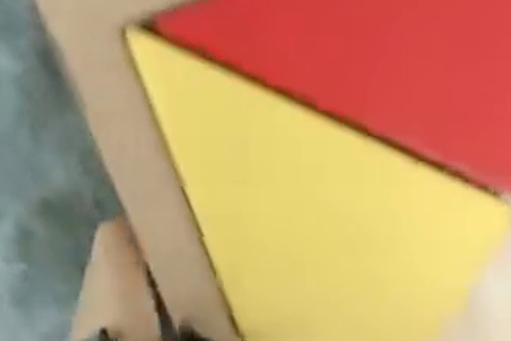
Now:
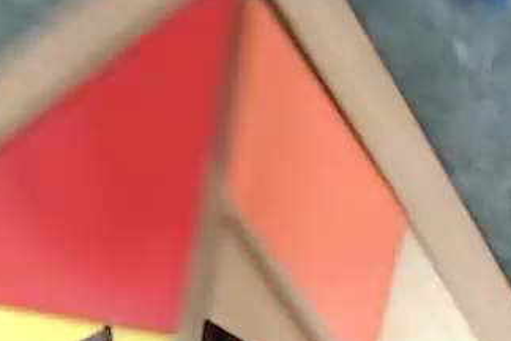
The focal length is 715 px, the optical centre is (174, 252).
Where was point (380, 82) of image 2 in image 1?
out of view
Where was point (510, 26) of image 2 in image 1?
out of view
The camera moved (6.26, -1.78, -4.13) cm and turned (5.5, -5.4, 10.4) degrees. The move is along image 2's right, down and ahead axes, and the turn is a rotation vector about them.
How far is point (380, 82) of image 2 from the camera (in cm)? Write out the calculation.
Same point in image 1: out of view, so can't triangulate
Depth by eye ~ 12.1 cm
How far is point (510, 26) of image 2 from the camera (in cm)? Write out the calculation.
Same point in image 1: out of view, so can't triangulate
Depth by eye ~ 12.5 cm
